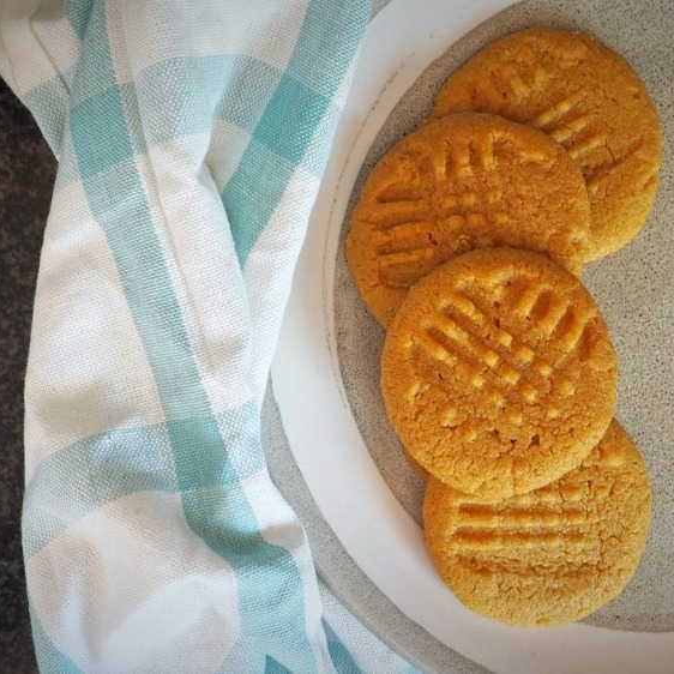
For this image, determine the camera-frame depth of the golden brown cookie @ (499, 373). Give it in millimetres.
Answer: Somewhere near 329 mm.
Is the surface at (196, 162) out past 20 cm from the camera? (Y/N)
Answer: Y
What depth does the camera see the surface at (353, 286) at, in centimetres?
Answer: I'd say 35.0 cm.
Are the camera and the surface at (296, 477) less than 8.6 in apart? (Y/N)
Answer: N
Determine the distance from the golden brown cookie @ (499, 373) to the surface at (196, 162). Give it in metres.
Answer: Just about 0.093 m.
